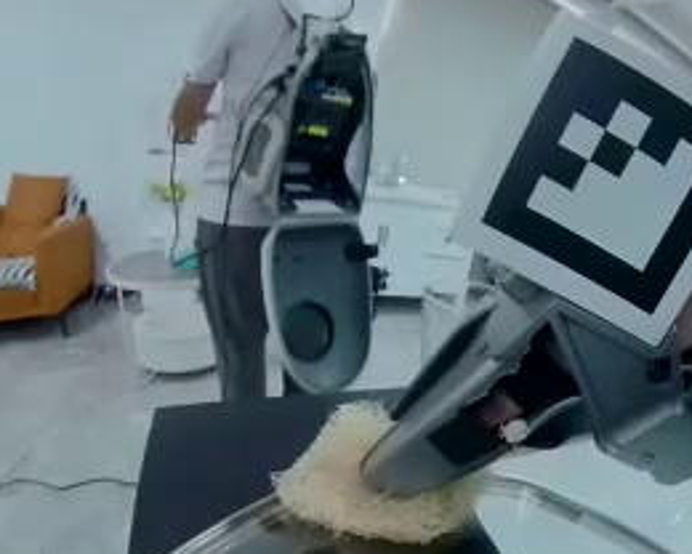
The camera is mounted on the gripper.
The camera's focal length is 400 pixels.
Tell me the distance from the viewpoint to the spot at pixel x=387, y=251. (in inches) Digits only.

102.0

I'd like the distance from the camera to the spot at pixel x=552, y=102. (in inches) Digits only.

3.8

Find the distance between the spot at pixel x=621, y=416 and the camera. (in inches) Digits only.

3.8

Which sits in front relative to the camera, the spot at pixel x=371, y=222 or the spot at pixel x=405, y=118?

spot at pixel x=371, y=222

